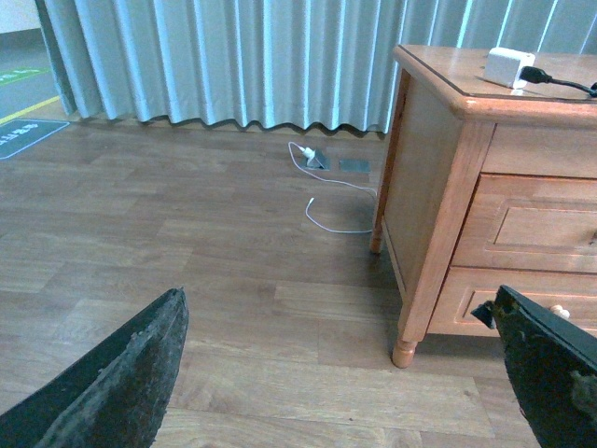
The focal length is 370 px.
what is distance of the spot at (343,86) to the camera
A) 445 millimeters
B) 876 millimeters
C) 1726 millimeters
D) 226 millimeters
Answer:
C
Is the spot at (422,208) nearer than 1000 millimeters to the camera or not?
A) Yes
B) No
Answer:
A
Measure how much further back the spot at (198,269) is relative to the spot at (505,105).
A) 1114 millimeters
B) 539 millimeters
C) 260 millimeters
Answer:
B
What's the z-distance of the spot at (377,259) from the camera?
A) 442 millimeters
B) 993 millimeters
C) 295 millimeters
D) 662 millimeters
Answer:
B
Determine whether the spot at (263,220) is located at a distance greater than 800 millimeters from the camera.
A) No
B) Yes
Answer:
B
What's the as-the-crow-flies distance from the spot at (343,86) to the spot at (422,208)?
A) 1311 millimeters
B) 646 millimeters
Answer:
A
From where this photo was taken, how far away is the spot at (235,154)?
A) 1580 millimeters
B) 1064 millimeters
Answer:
A
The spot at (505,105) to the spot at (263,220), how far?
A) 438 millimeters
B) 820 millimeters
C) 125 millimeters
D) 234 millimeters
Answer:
B
